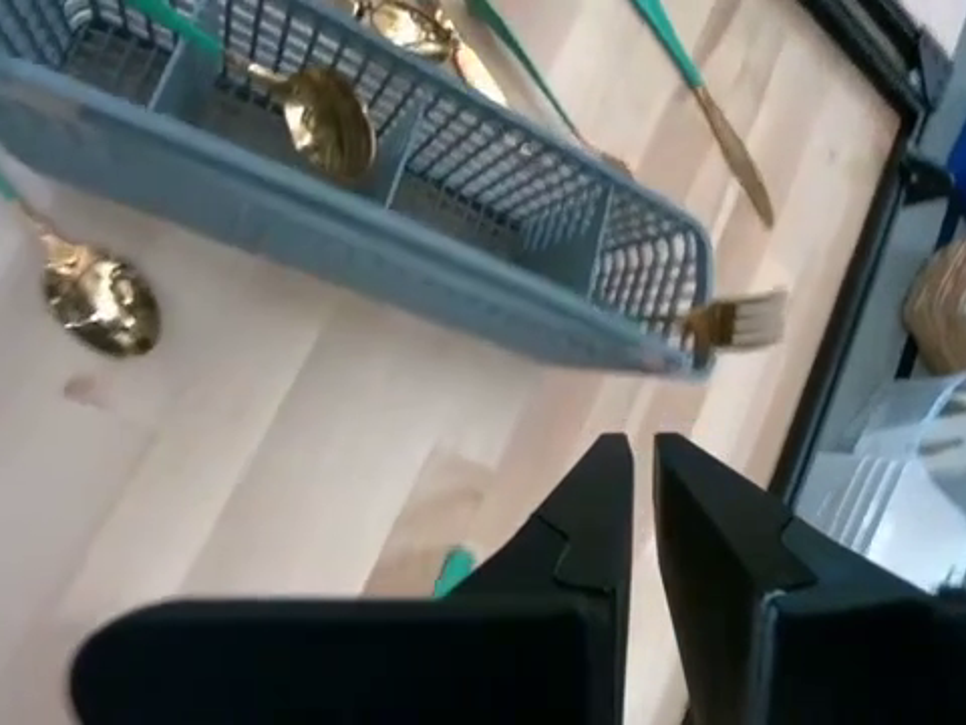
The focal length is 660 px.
Input: how much to nudge the hand left or right for the fork at (739,317)
Output: right: 2.8 inches
Input: What's the along-axis gap between the gripper tips and the fork at (739,317)?
Output: about 8.7 inches
